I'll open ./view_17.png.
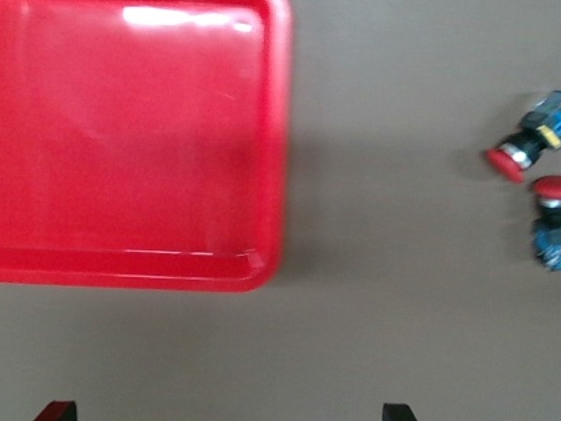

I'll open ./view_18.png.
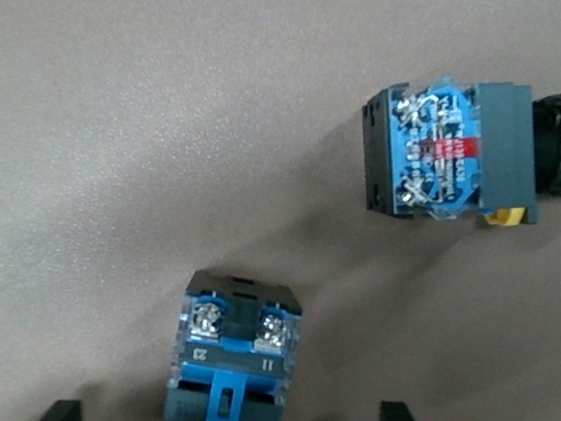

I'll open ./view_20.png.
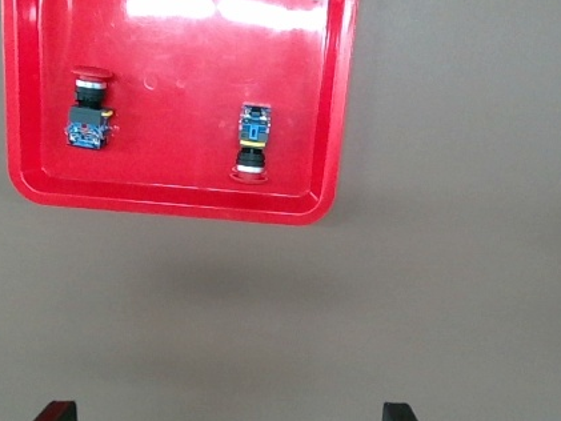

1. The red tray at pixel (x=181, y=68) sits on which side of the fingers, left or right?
Left
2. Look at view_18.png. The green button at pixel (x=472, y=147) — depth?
5.3in
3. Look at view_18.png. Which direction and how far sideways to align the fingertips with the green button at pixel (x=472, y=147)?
2.5in right
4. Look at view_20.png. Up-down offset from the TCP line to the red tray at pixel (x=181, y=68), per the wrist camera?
7.2in up
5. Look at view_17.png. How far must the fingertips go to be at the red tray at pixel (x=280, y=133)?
11.3in
